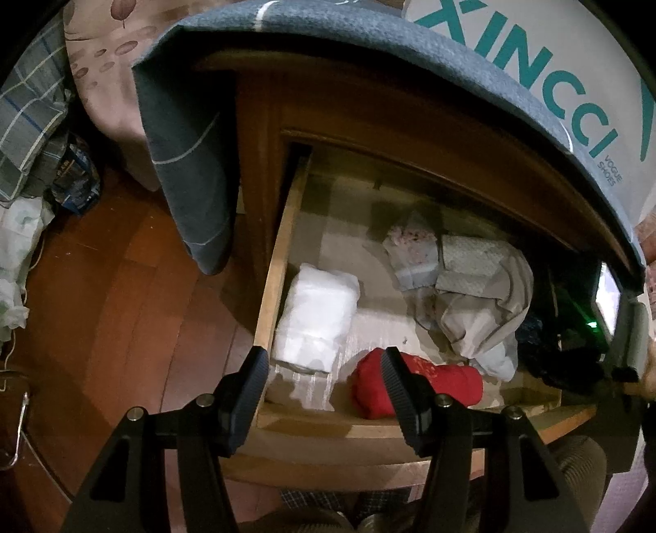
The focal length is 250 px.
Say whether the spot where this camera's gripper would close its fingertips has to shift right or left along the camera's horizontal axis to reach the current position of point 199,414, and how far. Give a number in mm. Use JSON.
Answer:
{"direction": "left", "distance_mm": 40}

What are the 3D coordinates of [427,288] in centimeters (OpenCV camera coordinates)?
(12.2, 0.9, 28.0)

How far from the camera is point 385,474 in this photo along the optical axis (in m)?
0.103

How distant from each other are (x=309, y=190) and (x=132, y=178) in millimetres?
675

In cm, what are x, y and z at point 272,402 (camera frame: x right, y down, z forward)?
(-4.9, 11.5, 21.6)

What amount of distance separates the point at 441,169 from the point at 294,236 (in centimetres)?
17.4

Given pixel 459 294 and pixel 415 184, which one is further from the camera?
pixel 415 184

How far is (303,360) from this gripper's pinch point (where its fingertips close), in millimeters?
75

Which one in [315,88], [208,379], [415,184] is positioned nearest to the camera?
[315,88]

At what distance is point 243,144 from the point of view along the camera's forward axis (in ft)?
0.521

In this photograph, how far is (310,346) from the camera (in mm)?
199

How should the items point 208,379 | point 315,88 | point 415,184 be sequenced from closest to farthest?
point 315,88 < point 415,184 < point 208,379

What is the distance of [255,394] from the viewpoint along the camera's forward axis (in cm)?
9.3

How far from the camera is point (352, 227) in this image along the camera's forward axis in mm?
297

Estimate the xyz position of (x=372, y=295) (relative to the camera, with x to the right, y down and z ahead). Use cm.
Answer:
(5.3, 1.6, 27.2)

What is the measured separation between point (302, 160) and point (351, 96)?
127 millimetres

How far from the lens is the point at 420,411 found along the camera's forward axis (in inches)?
2.73

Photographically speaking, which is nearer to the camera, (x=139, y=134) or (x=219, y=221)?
(x=219, y=221)

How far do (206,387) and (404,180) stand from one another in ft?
1.681

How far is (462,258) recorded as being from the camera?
0.244 meters

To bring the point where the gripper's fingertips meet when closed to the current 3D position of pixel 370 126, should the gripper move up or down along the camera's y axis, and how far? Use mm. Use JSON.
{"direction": "up", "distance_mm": 131}

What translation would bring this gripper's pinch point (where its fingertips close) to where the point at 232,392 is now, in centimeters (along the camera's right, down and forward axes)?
(-3.2, 0.4, -5.2)

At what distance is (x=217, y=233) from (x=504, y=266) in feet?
1.027

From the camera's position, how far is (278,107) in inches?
5.04

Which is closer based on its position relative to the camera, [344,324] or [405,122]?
[405,122]

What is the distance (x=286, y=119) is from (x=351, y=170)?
0.190 meters

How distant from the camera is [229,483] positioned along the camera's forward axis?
1.221ft
